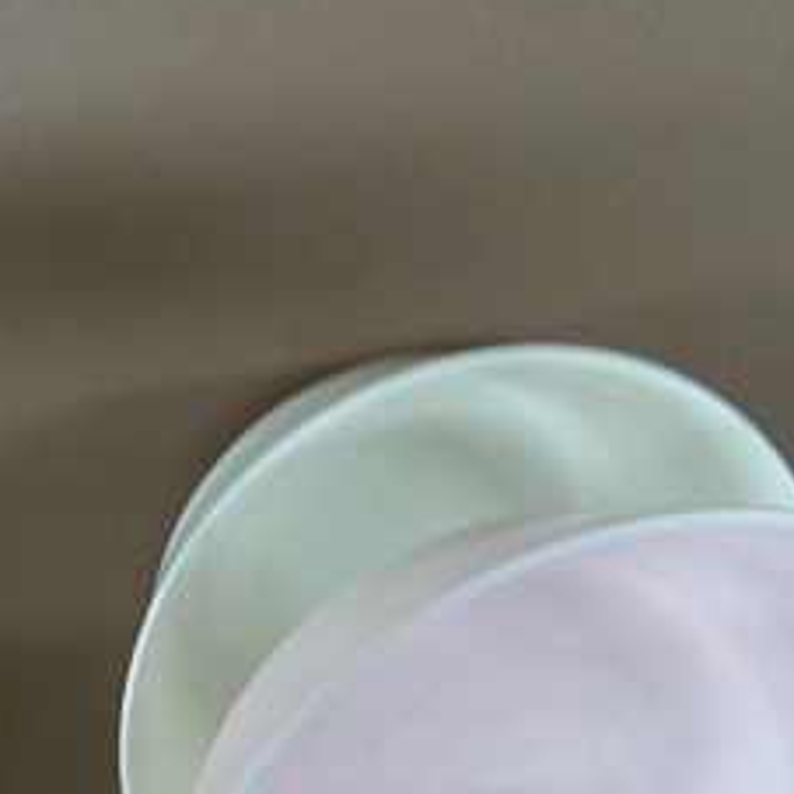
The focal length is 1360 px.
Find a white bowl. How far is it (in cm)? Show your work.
Position in the image: (397, 456)
Opposite edges: (122, 711), (672, 376)
Apparent span = sqrt((672 - 122)^2 + (711 - 376)^2) = 644 px
Actual span: about 11.2 cm
Depth = focal length * actual span / apparent span = 1360 * 11.2 / 644 = 23.7 cm
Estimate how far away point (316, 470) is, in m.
0.24
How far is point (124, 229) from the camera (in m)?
0.22
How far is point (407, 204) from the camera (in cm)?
23.1
